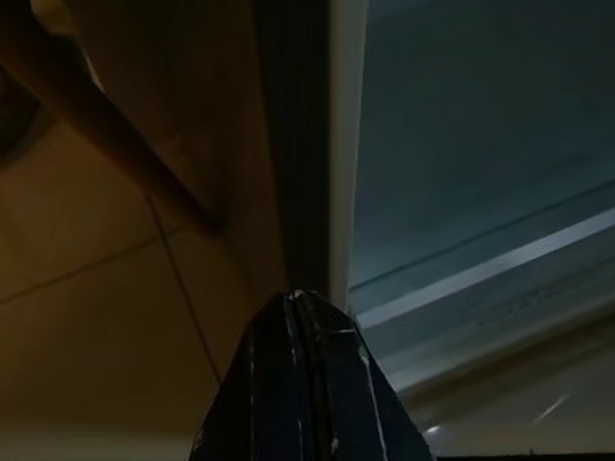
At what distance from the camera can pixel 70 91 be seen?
1.776ft

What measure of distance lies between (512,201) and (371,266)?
0.120 metres

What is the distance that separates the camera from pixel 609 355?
28.79 inches

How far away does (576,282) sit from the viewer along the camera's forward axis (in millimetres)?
659

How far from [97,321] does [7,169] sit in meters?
0.279

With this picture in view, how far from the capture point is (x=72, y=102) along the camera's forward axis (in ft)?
1.804

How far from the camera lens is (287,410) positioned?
7.5 cm

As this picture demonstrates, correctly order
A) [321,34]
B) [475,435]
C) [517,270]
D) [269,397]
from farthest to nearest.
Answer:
[475,435]
[517,270]
[321,34]
[269,397]

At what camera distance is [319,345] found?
84 millimetres

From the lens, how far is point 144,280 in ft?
2.661

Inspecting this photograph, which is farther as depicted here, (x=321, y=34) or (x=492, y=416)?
(x=492, y=416)

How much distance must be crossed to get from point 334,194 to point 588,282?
0.477 meters

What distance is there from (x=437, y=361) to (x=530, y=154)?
224mm

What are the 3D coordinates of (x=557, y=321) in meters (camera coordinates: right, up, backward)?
(0.247, -0.090, -0.675)

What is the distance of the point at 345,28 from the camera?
19.7cm

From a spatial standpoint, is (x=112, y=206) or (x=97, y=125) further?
(x=112, y=206)

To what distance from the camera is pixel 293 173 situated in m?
0.252

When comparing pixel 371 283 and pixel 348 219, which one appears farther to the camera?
pixel 371 283

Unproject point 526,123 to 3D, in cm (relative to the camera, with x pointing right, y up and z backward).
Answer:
(17.9, 8.7, -55.7)

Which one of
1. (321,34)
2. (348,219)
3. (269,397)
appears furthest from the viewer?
(348,219)

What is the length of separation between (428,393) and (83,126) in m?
0.447

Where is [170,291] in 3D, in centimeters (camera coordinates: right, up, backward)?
(-16.9, -7.6, -80.3)
